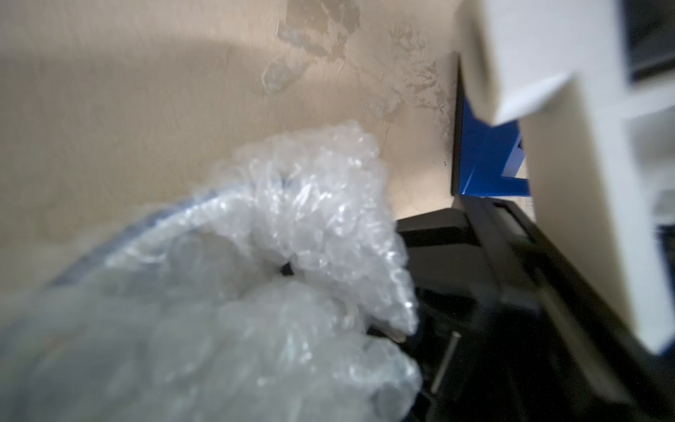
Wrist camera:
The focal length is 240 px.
From where the camera is, is the surface at (440, 37) the more distant one compared to the surface at (115, 172)?
[A] No
[B] Yes
Answer:
[B]
What distance separates the surface at (78, 53) from the surface at (69, 204)?
[A] 89 millimetres
[B] 44 millimetres
Answer:
[B]
Please estimate how far the surface at (440, 37) lies from the surface at (176, 183).
[A] 107 millimetres
[B] 471 millimetres
[C] 224 millimetres
Answer:
[C]
Quick one: depth of the surface at (171, 85)?
[A] 45 millimetres
[B] 88 millimetres
Answer:
[B]
The surface at (171, 85) and the surface at (115, 172): distance?
[A] 18 millimetres
[B] 35 millimetres
Answer:
[B]
Looking at this photo, what's the depth of the surface at (69, 204)?
[A] 142 millimetres
[B] 74 millimetres
Answer:
[B]
For the surface at (176, 183) and the surface at (373, 53), whose distance to the camera is larger?
[A] the surface at (176, 183)
[B] the surface at (373, 53)
Answer:
[B]
